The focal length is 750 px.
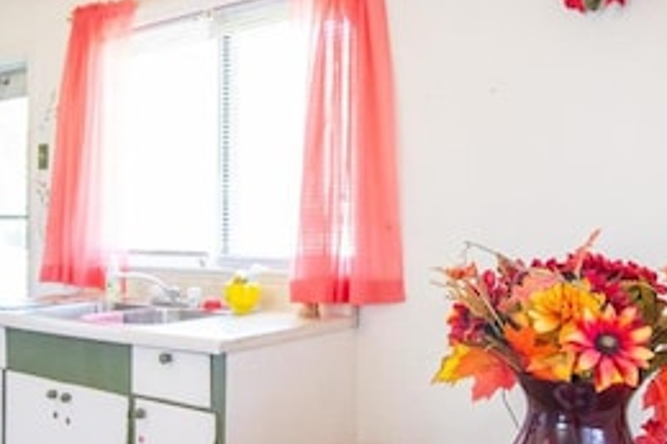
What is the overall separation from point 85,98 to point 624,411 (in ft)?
9.32

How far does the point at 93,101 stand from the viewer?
3323mm

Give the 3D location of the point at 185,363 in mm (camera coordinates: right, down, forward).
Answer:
(-432, 416, 2196)

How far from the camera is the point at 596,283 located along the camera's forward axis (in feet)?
3.62

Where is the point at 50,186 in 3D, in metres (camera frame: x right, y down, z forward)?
(-1.38, -0.17, 3.67)

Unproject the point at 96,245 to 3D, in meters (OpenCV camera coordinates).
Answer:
(-1.04, 0.10, 3.29)

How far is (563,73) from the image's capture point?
216cm

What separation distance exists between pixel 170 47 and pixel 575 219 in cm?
195

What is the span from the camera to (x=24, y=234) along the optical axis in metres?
4.18

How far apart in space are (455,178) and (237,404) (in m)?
0.96

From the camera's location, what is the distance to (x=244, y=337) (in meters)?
2.16

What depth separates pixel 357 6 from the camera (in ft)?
8.26

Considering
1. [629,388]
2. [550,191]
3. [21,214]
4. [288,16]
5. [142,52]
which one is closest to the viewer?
[629,388]

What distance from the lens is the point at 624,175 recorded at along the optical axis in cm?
205

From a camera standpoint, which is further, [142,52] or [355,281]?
[142,52]

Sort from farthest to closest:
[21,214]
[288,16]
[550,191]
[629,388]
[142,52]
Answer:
1. [21,214]
2. [142,52]
3. [288,16]
4. [550,191]
5. [629,388]

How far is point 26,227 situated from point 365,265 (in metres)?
2.44

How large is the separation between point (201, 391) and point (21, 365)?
954 mm

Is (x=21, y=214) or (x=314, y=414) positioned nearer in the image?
(x=314, y=414)

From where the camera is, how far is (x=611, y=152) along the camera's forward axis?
6.80 ft

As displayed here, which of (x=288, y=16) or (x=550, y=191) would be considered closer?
(x=550, y=191)

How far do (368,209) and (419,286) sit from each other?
0.30 meters

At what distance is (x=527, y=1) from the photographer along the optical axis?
2237mm
